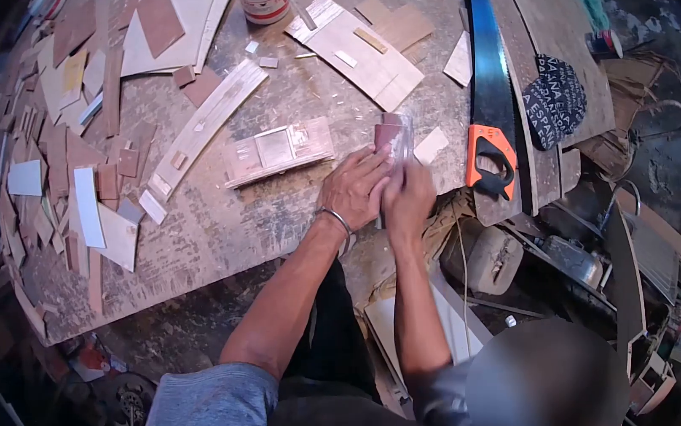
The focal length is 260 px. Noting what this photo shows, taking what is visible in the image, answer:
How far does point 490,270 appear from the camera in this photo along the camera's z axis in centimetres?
96.3

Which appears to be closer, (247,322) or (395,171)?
(247,322)

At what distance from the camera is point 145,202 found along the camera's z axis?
1.222 ft

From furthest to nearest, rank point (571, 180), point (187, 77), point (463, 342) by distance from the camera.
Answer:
point (463, 342) → point (571, 180) → point (187, 77)

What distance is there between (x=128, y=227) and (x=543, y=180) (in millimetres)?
908

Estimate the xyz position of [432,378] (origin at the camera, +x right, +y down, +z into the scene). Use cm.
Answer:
(12.1, 21.8, 27.8)

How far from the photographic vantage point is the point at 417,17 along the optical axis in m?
0.374

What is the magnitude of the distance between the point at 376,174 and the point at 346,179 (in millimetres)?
49

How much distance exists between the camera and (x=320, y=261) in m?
0.344

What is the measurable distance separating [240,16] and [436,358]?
63.8cm

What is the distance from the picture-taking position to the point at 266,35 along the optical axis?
0.353 meters

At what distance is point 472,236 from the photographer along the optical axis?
3.372 ft

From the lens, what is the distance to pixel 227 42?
342 millimetres

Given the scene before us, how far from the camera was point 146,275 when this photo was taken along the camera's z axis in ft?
1.326

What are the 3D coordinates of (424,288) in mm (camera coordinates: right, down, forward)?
(122, 109, 354)

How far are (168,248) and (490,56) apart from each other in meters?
0.721

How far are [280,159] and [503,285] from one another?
3.601 feet

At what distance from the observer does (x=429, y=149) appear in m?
0.437

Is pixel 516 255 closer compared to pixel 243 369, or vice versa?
pixel 243 369

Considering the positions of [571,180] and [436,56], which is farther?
[571,180]

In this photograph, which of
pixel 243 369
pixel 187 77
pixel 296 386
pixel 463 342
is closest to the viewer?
pixel 243 369

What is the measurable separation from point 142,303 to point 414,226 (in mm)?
565

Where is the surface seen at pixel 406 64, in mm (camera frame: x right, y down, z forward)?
(110, -257, 384)
